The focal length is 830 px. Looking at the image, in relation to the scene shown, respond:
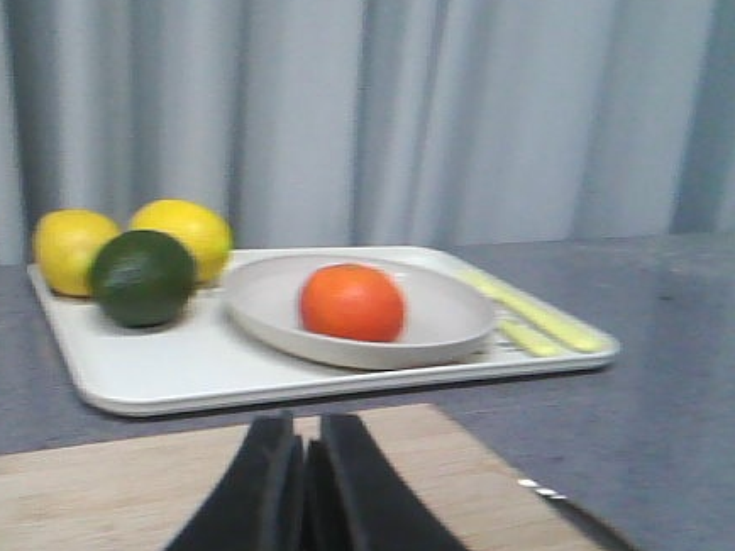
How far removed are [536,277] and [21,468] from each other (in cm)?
56.3

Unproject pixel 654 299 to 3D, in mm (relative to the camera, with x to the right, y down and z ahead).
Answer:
(261, 22, 786)

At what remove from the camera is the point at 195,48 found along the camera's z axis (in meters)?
0.700

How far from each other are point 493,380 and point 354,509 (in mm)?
478

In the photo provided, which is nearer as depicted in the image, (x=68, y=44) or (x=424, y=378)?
(x=424, y=378)

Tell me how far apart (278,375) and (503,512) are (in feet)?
0.610

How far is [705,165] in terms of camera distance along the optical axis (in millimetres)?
1099

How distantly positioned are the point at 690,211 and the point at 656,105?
0.169 meters

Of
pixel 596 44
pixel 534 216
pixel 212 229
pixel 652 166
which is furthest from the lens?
pixel 652 166

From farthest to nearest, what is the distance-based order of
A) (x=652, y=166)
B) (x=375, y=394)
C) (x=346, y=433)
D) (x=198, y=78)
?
(x=652, y=166), (x=198, y=78), (x=375, y=394), (x=346, y=433)

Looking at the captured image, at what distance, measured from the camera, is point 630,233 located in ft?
3.534

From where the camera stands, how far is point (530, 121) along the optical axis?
3.015 ft

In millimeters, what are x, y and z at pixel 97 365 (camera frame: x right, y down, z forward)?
(-165, 55, 497)

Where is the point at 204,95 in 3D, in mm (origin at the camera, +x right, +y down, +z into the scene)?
(-143, -157, 717)

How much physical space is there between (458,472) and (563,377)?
0.197 meters

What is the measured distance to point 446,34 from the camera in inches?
31.66

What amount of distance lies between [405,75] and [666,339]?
13.10 inches

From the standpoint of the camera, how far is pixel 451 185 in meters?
0.893

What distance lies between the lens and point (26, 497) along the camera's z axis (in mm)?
337

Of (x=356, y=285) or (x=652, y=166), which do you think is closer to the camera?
(x=356, y=285)

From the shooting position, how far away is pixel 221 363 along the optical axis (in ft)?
1.710

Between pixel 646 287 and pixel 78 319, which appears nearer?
pixel 78 319

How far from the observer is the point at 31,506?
33.2 cm
